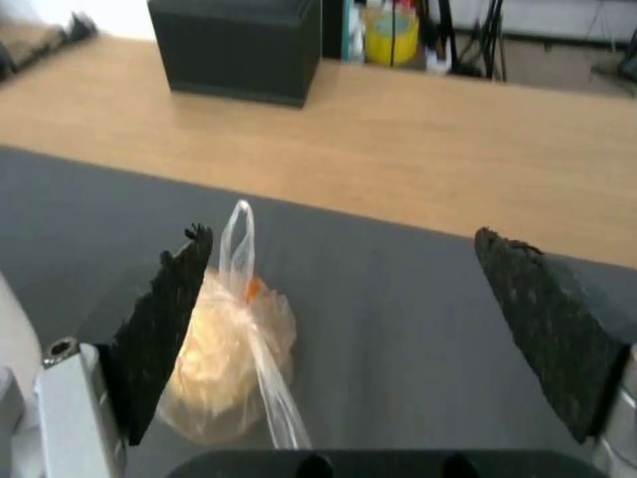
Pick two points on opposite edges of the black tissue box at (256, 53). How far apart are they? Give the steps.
Real span ≈ 22.5 cm
Opposite edges: (161, 53), (320, 53)
Span in pixels = 320 − 161 = 159 px
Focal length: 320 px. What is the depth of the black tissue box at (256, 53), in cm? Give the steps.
Distance = focal length × real span / span in pixels = 320 × 22.5 / 159 = 45.3 cm
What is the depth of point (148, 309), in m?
0.087
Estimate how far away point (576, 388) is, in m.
0.080
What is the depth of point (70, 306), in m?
0.287
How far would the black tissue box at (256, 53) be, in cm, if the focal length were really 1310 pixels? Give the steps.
Distance = focal length × real span / span in pixels = 1310 × 22.5 / 159 = 185.4 cm
